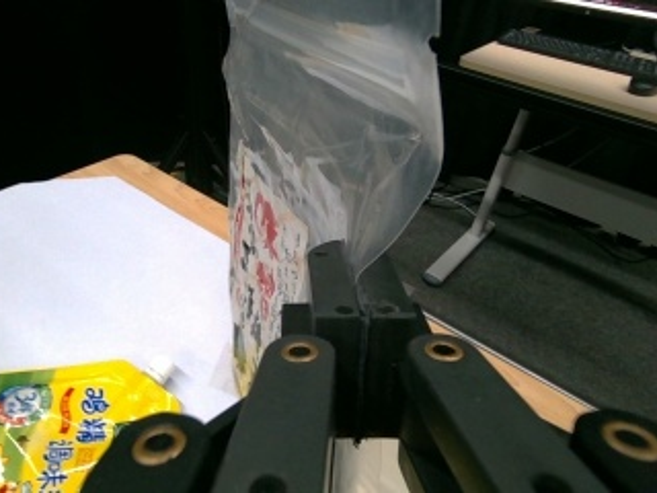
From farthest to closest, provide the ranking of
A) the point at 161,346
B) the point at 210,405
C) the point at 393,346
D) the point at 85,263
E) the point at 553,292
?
the point at 553,292, the point at 85,263, the point at 161,346, the point at 210,405, the point at 393,346

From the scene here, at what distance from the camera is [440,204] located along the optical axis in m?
2.00

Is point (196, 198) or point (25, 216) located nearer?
point (25, 216)

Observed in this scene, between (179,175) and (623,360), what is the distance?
1659mm

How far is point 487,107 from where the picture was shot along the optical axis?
1.98 m

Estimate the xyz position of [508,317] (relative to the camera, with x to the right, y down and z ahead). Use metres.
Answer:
(0.588, 0.233, 1.491)

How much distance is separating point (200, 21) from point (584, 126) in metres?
1.09

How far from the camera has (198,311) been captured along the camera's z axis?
0.47m

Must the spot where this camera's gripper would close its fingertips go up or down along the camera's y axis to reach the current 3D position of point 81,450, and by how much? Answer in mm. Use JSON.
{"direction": "down", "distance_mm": 148}

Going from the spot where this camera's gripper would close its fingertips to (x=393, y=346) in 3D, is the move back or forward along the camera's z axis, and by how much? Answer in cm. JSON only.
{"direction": "back", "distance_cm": 3.1}

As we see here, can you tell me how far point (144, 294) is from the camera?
479 mm

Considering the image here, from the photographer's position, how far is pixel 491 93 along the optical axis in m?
1.02

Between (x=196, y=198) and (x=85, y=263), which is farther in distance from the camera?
(x=196, y=198)

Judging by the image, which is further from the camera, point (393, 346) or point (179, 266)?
point (179, 266)

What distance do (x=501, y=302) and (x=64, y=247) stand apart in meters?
1.38

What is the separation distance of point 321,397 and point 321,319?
0.02 m

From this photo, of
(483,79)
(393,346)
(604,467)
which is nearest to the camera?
(604,467)

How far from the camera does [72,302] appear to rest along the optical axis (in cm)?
45.5

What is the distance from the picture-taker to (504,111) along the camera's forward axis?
6.437 feet

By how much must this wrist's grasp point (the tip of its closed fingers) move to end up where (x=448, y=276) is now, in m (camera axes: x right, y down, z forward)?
(0.416, 0.096, 1.475)

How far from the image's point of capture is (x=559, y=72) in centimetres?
111.6

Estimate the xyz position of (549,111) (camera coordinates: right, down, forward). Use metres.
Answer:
(0.470, -0.287, 0.972)

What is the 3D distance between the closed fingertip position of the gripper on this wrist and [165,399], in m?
0.32

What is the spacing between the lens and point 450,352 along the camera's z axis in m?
0.07

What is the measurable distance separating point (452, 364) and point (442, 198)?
2.03 m

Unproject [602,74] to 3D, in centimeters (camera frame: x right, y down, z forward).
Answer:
(68.7, -43.1, 114.9)

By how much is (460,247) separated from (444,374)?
1.71m
